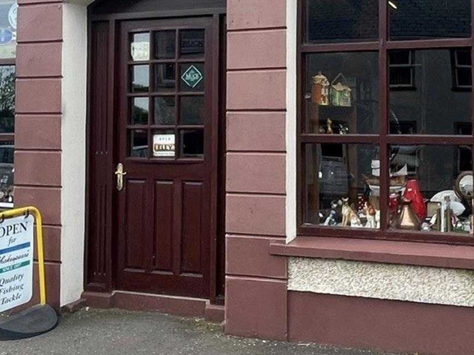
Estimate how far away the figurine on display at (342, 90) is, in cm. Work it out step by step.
Opposite edges: (341, 73), (340, 106)
Real span ≈ 25.1 cm
Span in pixels = √((341 − 340)² + (106 − 73)²) = 33 px
Focal length ≈ 670 px
Depth = focal length × real span ÷ span in pixels = 670 × 25.1 ÷ 33 = 509.6 cm
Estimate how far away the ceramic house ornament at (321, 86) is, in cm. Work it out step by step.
Opposite edges: (321, 73), (319, 105)
Real span ≈ 25.1 cm
Span in pixels = √((321 − 319)² + (105 − 73)²) = 32 px
Depth = focal length × real span ÷ span in pixels = 670 × 25.1 ÷ 32 = 525.5 cm
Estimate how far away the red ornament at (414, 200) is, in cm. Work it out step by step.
Opposite edges: (408, 179), (423, 221)
Real span ≈ 32.6 cm
Span in pixels = √((423 − 408)² + (221 − 179)²) = 45 px
Depth = focal length × real span ÷ span in pixels = 670 × 32.6 ÷ 45 = 485.4 cm
